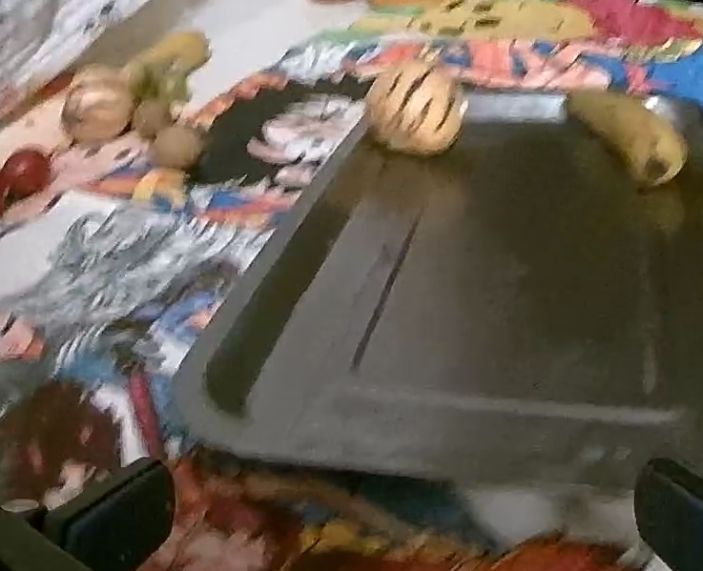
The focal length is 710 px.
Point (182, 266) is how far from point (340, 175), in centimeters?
9.2
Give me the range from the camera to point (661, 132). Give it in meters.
0.319
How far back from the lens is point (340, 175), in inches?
14.0
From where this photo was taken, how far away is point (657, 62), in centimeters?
43.4
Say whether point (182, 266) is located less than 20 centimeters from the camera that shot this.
Nope.
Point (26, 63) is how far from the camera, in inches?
18.1
